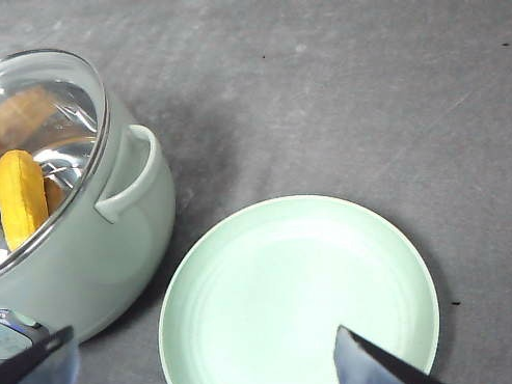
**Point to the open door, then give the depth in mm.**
not in view

